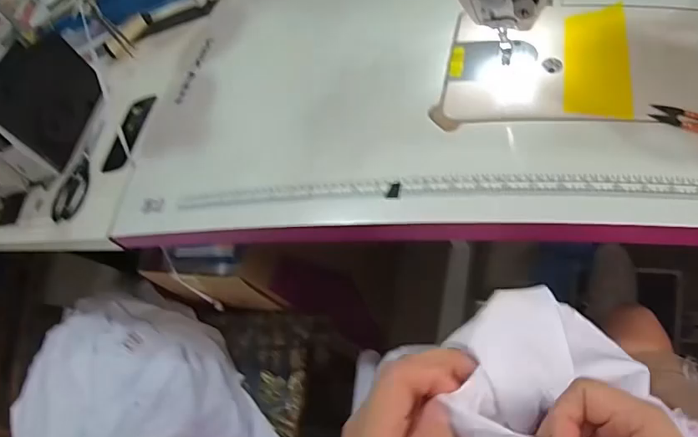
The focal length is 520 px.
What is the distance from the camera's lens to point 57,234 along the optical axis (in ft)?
2.602

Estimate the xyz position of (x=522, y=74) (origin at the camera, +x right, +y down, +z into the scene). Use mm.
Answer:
(175, -157, 511)

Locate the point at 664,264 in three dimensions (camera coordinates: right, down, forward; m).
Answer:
(0.643, 0.083, 0.912)

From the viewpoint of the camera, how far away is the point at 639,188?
401mm

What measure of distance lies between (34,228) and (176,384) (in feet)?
1.345

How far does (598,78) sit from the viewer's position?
47.1cm

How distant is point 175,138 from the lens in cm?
71.8

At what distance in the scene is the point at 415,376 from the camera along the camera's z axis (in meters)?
0.272

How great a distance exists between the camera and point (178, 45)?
852 mm

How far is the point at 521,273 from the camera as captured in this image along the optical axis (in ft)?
3.695

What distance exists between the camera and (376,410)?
26.5 centimetres

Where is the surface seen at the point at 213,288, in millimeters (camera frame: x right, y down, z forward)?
(-231, 108, 839)

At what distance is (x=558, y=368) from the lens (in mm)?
295
